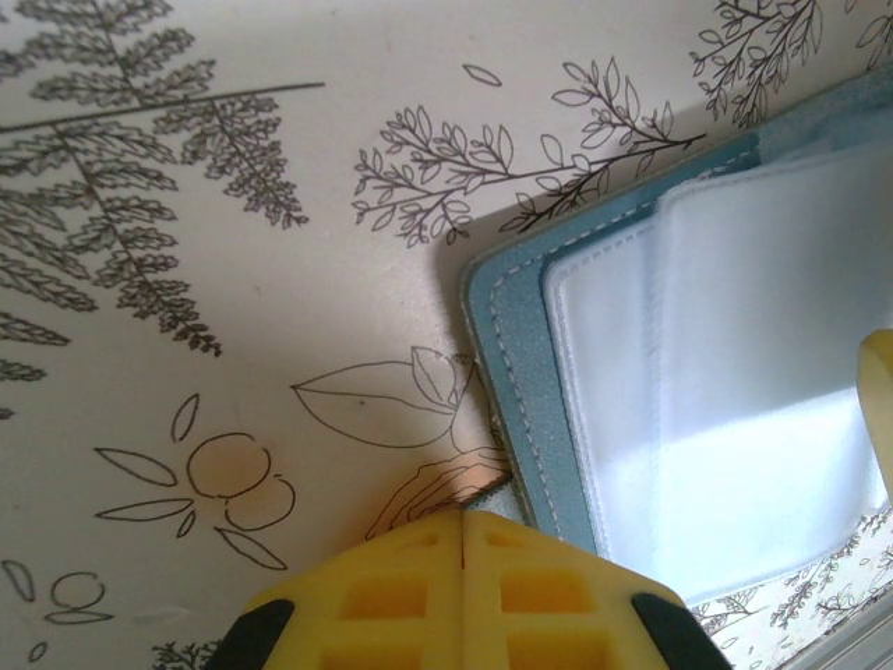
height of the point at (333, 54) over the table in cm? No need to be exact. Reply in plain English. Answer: Its height is 0 centimetres.
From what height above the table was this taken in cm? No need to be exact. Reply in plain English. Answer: It's 7 centimetres up.
